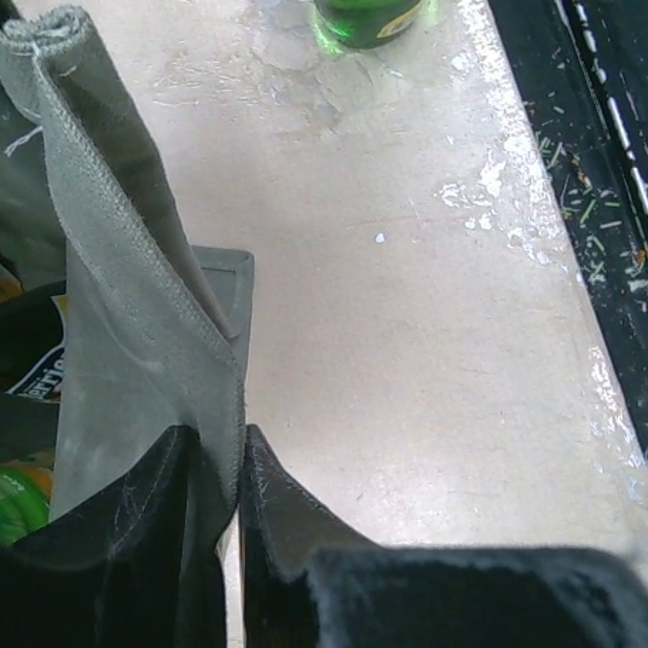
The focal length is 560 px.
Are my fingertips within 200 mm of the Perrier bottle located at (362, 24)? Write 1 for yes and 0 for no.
0
